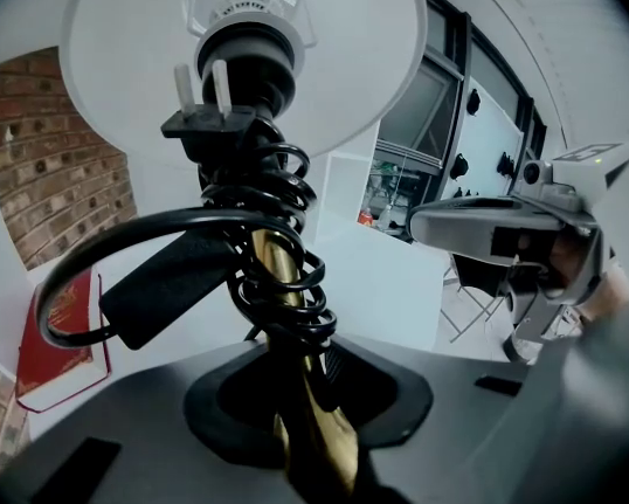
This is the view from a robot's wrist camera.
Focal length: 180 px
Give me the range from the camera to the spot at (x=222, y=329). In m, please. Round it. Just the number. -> 0.25
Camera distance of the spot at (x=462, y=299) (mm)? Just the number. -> 1526
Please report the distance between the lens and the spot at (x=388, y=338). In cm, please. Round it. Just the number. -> 29
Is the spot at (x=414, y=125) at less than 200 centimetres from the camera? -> Yes
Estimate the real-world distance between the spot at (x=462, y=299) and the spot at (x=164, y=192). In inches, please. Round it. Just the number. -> 99
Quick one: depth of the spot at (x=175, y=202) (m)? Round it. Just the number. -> 0.68
